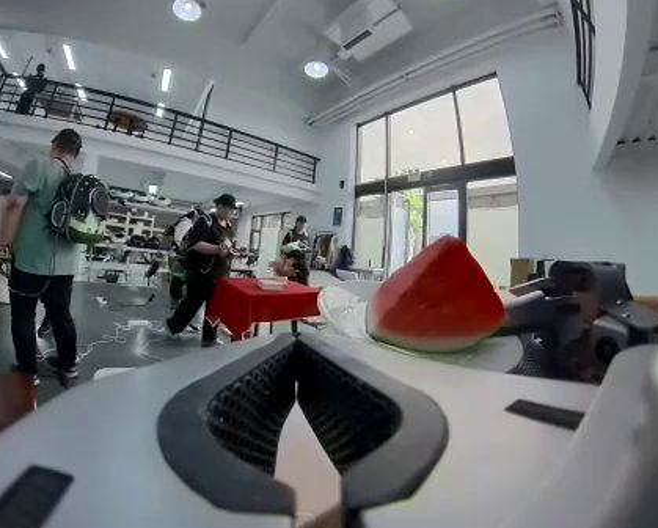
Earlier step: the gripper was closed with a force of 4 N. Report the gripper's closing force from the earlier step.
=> The gripper was closed with a force of 4 N.
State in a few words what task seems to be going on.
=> Handling a watermelon wedge with a gripper
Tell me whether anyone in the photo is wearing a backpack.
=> Yes, the person on the left is wearing a backpack.
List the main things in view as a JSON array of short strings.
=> ["watermelon wedge", "black gripper jaws", "table with red cloth", "people", "backpack", "large window", "balcony railing", "ceiling lights"]
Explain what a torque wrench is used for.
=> A torque wrench is used to tighten a bolt or nut to a specific torque.
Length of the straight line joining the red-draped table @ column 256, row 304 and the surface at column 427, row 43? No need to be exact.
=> Approx. 5.4 metres
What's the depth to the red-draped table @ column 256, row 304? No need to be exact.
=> Approx. 1.6 metres
